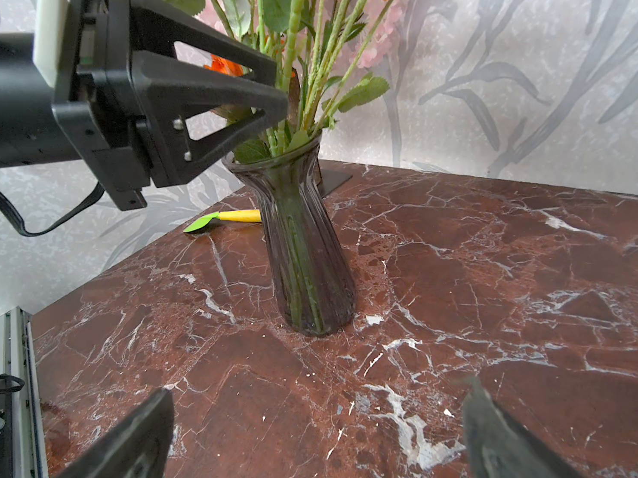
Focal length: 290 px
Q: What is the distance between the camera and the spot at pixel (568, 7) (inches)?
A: 15.3 in
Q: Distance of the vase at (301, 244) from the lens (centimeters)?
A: 29.3 cm
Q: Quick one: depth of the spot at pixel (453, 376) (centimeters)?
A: 28.4 cm
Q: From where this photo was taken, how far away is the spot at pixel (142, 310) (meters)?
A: 0.475 m
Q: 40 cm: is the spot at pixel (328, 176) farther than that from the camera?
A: Yes
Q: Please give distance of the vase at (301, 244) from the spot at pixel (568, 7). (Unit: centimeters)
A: 47.1 cm
